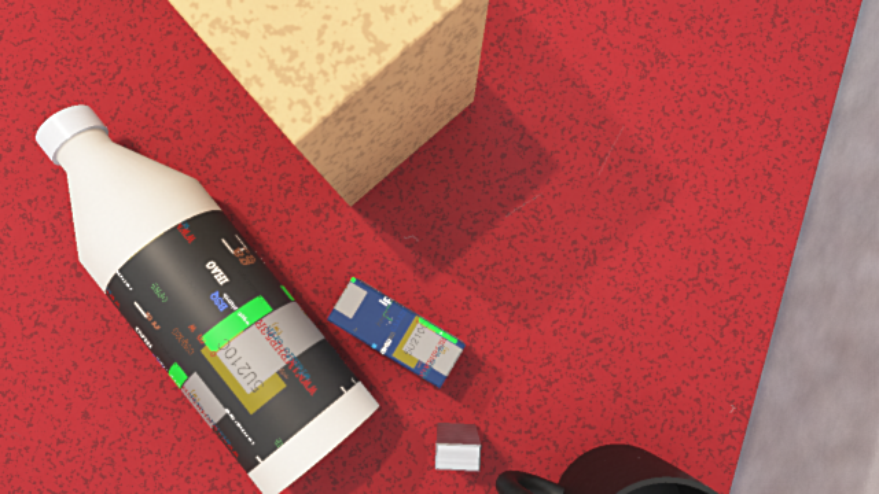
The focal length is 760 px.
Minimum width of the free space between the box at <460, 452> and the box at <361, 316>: 2.1 cm
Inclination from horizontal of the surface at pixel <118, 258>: 19 degrees
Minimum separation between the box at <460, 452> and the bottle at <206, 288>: 3.0 cm
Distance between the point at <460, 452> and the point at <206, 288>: 13.3 cm
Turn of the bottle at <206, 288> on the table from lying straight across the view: 50 degrees
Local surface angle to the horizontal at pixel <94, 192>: 27 degrees
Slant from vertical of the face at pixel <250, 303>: 50 degrees
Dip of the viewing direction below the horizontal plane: 85 degrees
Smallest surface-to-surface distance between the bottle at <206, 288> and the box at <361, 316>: 0.7 cm
